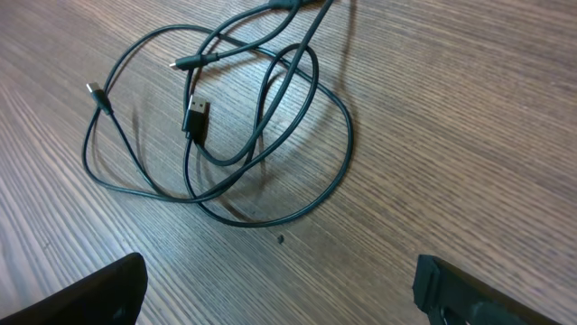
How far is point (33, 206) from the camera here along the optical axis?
0.947 feet

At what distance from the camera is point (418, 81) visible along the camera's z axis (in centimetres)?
17.9

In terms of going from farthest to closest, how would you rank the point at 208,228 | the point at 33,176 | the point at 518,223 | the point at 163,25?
the point at 33,176, the point at 163,25, the point at 208,228, the point at 518,223

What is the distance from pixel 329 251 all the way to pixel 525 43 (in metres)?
0.161

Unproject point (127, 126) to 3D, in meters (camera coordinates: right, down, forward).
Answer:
(-0.145, -0.032, 0.260)

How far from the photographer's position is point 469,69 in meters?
0.170

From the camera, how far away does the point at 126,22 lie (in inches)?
11.35

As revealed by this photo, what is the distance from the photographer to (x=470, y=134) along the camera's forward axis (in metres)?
0.164

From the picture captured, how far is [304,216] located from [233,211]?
53 mm

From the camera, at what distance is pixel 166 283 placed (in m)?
0.216

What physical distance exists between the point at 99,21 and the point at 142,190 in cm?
20.0

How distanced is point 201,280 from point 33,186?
0.226 metres

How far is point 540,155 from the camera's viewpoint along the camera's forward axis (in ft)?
0.494

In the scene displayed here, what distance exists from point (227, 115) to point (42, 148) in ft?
0.734

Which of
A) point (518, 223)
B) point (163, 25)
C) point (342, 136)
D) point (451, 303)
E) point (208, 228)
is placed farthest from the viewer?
point (163, 25)

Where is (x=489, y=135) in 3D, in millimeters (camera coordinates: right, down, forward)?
(110, -15, 160)

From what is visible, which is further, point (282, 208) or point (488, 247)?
point (282, 208)

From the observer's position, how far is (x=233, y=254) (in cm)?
20.1

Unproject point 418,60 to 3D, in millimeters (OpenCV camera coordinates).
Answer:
(80, -63, 181)

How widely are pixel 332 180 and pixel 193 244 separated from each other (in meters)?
0.113

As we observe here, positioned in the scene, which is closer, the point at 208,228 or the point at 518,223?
the point at 518,223

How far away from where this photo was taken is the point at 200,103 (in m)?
0.235

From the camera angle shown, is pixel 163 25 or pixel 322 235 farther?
pixel 163 25
